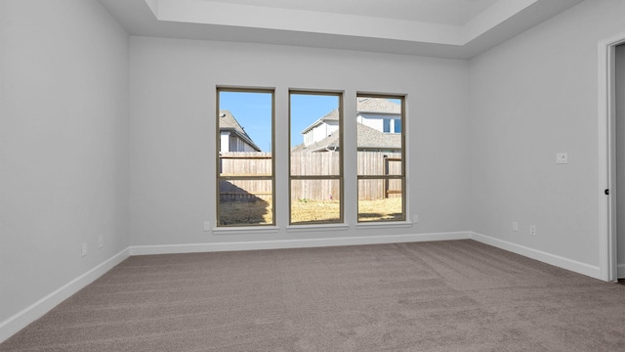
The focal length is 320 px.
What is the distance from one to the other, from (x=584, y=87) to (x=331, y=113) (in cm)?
292

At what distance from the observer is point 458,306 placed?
250 centimetres

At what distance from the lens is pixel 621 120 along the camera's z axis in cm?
321

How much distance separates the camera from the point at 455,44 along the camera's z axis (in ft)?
14.6

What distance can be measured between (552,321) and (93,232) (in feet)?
13.0

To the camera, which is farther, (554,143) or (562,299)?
(554,143)

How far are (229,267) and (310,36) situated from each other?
118 inches

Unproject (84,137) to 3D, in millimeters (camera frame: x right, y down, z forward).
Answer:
(-2118, -358, 3006)

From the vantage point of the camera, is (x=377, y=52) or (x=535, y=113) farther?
(x=377, y=52)

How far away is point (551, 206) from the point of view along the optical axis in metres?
3.71

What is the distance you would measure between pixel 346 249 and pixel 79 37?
3706 millimetres

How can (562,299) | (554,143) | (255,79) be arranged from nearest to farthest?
1. (562,299)
2. (554,143)
3. (255,79)

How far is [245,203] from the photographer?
4.54 m

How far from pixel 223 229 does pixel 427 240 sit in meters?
2.99

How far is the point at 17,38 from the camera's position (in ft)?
7.04

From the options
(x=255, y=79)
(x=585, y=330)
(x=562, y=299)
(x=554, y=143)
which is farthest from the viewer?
(x=255, y=79)

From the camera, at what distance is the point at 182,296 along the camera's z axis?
8.98 ft

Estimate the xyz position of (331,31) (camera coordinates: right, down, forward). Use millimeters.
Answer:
(241, -1824, 4098)

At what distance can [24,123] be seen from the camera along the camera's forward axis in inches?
87.1

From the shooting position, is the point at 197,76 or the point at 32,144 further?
the point at 197,76

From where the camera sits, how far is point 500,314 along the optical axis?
92.7 inches

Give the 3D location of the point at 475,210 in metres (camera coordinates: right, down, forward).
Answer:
(2.48, 0.53, 4.94)

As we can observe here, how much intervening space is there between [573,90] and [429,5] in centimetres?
186
